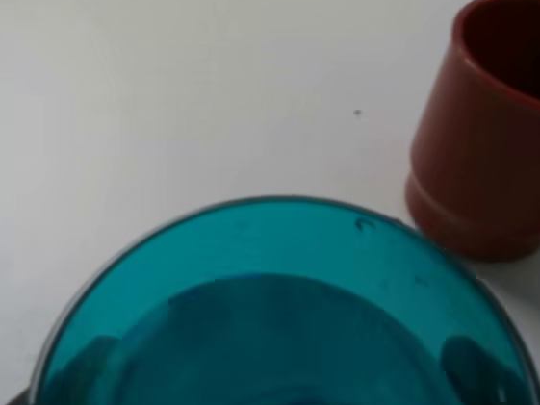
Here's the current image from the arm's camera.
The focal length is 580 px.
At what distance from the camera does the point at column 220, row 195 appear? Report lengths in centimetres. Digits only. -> 27.7
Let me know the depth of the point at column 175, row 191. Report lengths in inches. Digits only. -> 10.9
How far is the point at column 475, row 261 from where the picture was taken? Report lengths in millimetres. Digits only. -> 256
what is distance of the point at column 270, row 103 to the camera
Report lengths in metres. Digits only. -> 0.322
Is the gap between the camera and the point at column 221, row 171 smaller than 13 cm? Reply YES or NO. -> NO
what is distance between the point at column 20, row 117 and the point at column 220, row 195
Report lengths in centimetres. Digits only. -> 11.7
